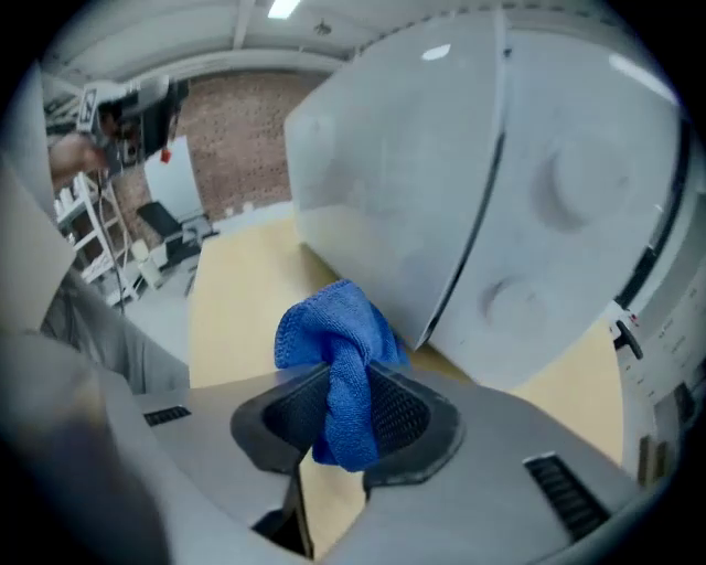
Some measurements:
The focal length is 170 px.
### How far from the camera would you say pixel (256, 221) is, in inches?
100.9 inches

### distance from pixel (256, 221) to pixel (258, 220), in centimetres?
4.3 centimetres

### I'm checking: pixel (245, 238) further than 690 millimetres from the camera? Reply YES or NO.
NO

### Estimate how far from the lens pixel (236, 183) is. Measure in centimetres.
207.7 centimetres

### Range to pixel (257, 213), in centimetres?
251.3 centimetres

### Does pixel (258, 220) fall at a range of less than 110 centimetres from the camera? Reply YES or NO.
NO

